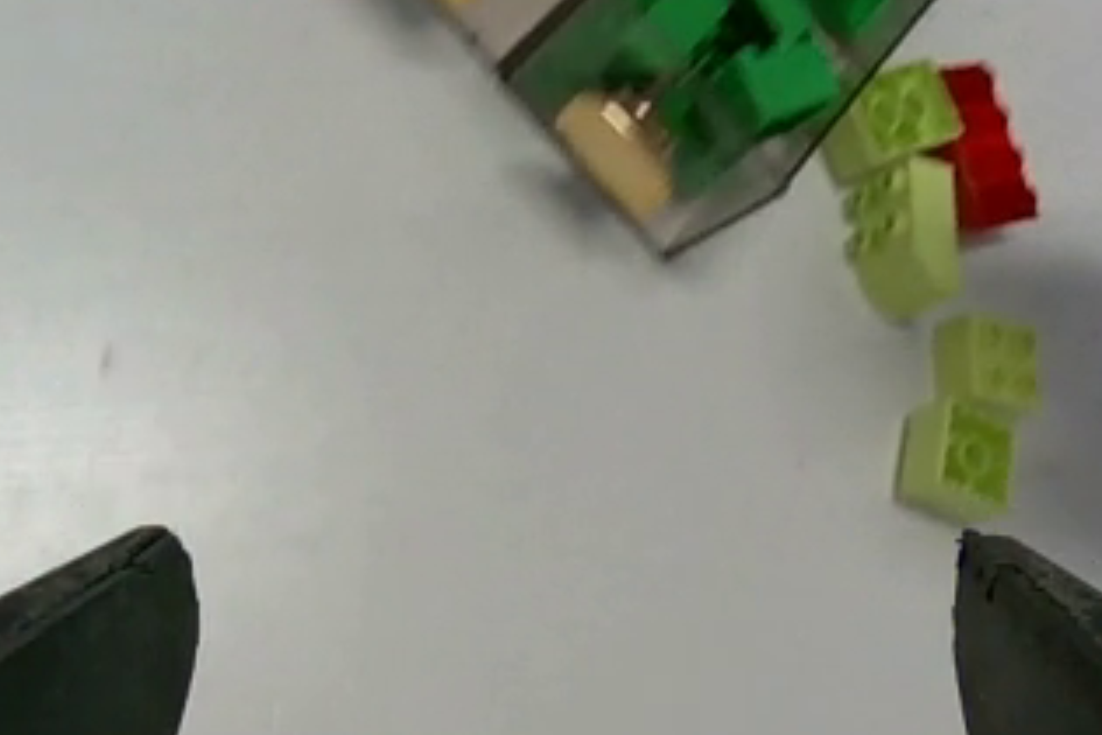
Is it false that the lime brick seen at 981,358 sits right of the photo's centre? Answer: no
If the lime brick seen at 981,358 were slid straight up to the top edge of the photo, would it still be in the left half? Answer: no
